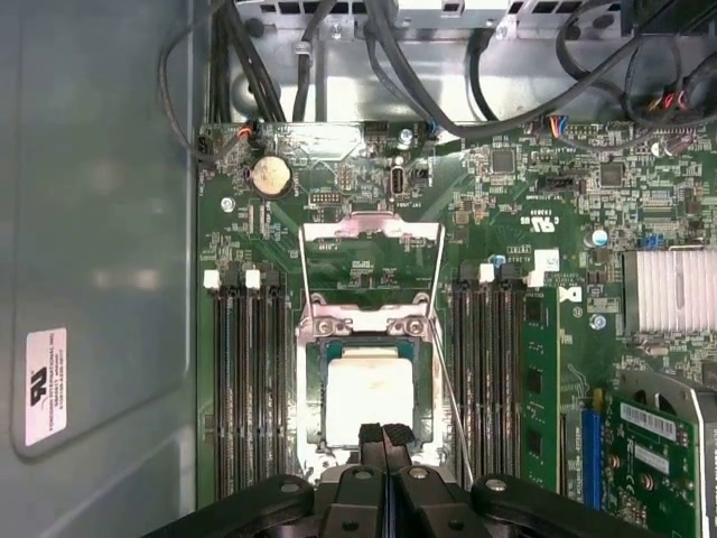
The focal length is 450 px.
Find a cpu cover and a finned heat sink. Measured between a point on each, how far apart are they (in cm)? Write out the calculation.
Cpu cover: pixel (370, 230), depth: about 23.4 cm
Finned heat sink: pixel (671, 291), depth: about 22.5 cm
Difference in the image plane: about 15.7 cm
Depth difference = 23.4 - 22.5 = 0.9 cm
Straight-line distance = sqrt(difference in the image plane^2 + depth difference^2) = sqrt(15.7^2 + 0.9^2) = 15.7 cm
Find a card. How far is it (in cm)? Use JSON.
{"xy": [644, 450], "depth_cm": 18.7}
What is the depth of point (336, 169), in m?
0.236
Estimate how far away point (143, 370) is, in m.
0.181
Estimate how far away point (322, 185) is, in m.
0.236
